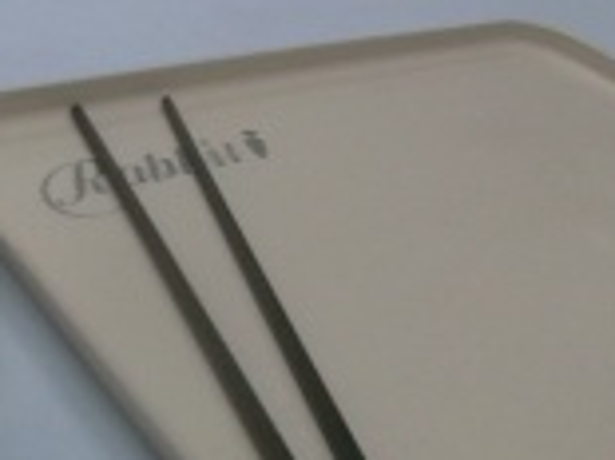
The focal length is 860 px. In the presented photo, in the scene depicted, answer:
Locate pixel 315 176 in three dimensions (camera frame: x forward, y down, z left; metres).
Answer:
(0.334, -0.020, -0.002)

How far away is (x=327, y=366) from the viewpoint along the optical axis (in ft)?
0.816

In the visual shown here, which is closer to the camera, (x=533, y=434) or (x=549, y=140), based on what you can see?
(x=533, y=434)

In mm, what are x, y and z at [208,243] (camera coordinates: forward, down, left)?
(279, 5, 33)

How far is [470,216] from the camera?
0.342 m

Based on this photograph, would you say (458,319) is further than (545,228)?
No

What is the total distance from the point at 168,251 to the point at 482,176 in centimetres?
15.7

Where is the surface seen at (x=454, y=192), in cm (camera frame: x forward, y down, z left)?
(35.2, -1.4, -5.6)

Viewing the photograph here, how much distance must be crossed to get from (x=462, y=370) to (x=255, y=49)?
21.3cm

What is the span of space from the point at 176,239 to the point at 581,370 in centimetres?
13.3

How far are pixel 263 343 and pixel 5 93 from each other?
0.448 feet

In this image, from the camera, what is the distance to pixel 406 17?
50.6cm

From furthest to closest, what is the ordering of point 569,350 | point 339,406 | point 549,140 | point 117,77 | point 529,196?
1. point 549,140
2. point 529,196
3. point 117,77
4. point 569,350
5. point 339,406

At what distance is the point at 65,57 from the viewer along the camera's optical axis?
359mm

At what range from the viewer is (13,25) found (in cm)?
37.1

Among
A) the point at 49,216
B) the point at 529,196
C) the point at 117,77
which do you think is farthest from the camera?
the point at 529,196

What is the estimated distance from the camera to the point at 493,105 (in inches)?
17.00

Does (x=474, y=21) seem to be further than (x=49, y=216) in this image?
Yes

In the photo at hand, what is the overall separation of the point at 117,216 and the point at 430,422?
11.7cm

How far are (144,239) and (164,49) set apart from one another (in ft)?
0.488

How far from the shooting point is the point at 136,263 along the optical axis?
0.261m

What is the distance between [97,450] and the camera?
0.662 ft

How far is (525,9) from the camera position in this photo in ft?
1.878
